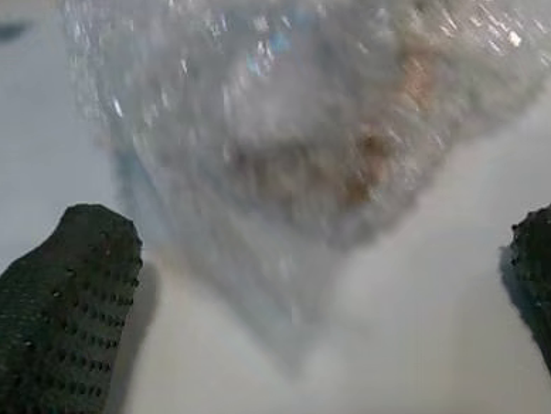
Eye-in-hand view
### the depth at the spot at pixel (196, 278), in inches?
The camera is 4.1 inches from the spot at pixel (196, 278).

### So how far is the spot at pixel (29, 316) from the spot at pixel (312, 219), in inches?
About 2.1 inches apart.

### What's the range from the camera to the spot at pixel (29, 316), in inches?
Looks like 2.5 inches.

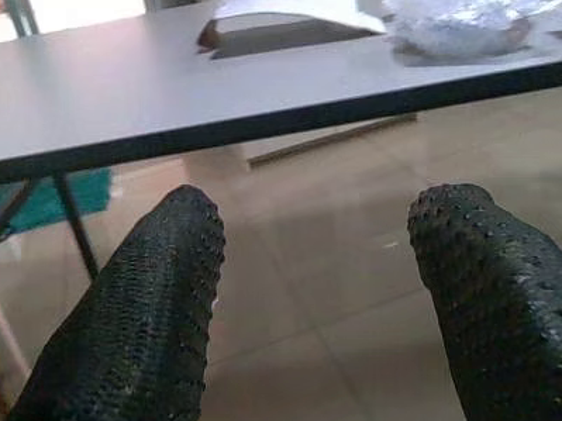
### the depth at the spot at pixel (450, 258), in inches?
The camera is 3.4 inches from the spot at pixel (450, 258).

### So how far is the spot at pixel (455, 58) from the spot at pixel (459, 209), in inches?
About 17.0 inches apart.

### What's the range from the camera to the spot at pixel (455, 58), in inches?
Looks like 19.0 inches.

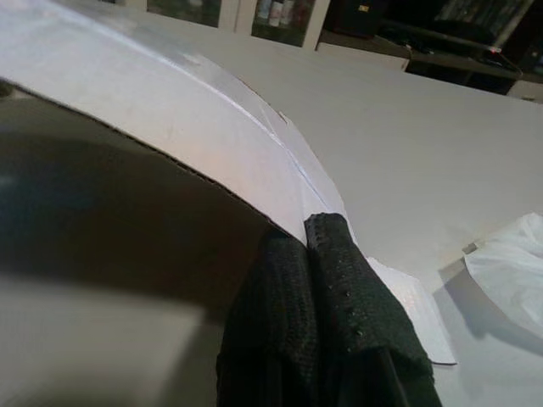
### the depth at the spot at pixel (365, 263), in inches?
The camera is 2.8 inches from the spot at pixel (365, 263).

### So how far is the spot at pixel (416, 347) from the spot at pixel (380, 287), in inches?
About 0.5 inches apart.

### What's the range from the camera to the spot at pixel (450, 387), in inches?
Looks like 4.8 inches.

